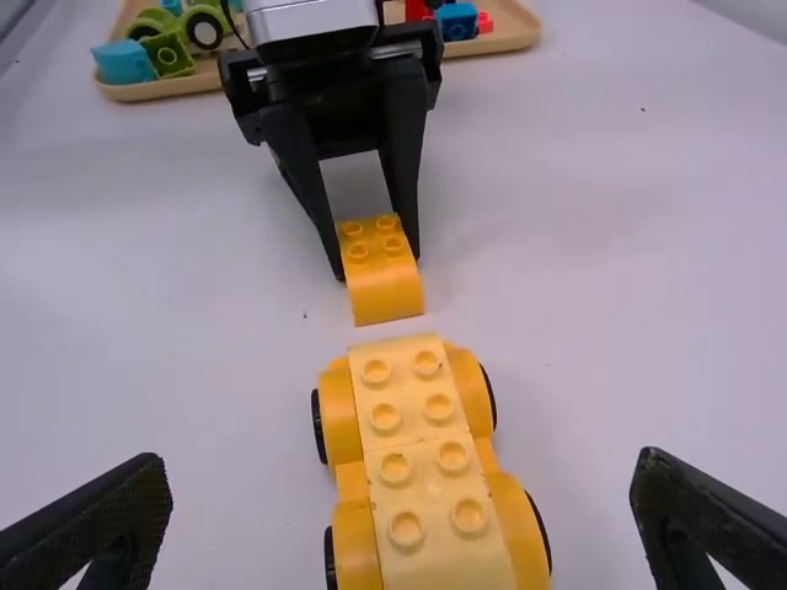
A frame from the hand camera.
I need to line up with the block @ (x=381, y=269). How far sideways? (in centimeters)
0.7 centimetres left.

What's the forward offset of the block @ (x=381, y=269) from the fingertips along the tool axis?
(A) 12.6 centimetres
(B) 6.8 centimetres
A

